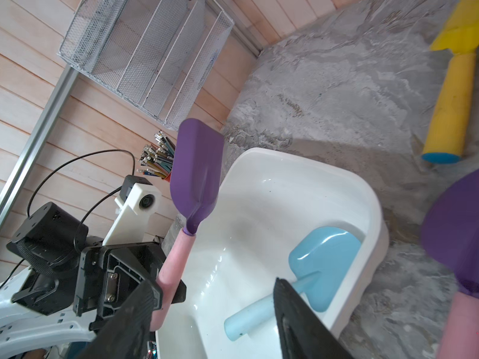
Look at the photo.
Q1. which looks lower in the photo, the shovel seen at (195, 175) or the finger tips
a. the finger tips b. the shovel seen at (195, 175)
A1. a. the finger tips

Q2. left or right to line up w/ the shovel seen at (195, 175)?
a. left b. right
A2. a. left

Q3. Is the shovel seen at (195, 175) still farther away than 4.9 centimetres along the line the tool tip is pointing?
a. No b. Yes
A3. b. Yes

